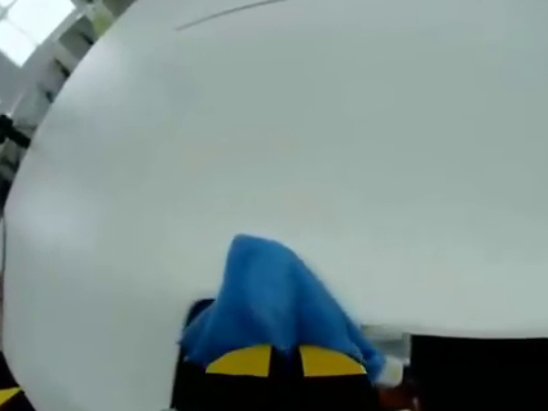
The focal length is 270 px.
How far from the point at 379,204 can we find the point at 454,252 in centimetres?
5.1

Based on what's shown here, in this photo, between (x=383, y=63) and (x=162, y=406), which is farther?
(x=383, y=63)

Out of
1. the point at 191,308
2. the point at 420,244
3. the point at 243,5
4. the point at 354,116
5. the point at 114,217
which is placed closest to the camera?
the point at 420,244

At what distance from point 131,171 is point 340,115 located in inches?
7.59

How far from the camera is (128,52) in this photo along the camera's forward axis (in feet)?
1.309

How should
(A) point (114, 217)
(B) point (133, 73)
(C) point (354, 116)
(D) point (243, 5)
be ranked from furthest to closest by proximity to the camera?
(B) point (133, 73) > (D) point (243, 5) > (A) point (114, 217) > (C) point (354, 116)

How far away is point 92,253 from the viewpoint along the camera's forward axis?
8.41 inches

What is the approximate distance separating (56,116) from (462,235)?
0.697 metres

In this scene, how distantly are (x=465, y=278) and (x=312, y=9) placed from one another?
1.001ft

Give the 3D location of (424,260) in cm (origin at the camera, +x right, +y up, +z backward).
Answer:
(8.0, -2.8, -12.7)

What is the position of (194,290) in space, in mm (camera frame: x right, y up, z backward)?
(-51, -54, -164)

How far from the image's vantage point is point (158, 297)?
171mm

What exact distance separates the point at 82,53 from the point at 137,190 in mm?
4594

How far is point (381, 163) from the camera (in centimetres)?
15.7

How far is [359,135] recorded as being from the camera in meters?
0.170

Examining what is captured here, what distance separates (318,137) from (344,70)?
0.072 meters

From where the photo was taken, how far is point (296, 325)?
0.356 feet

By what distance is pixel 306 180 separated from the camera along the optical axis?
16.9cm

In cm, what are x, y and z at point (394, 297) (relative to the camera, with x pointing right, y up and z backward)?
(6.2, -4.7, -12.5)

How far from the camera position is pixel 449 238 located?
0.415 ft

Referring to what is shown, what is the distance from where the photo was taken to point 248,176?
0.606 feet

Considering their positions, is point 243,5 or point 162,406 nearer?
point 162,406

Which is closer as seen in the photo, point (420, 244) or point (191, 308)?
point (420, 244)
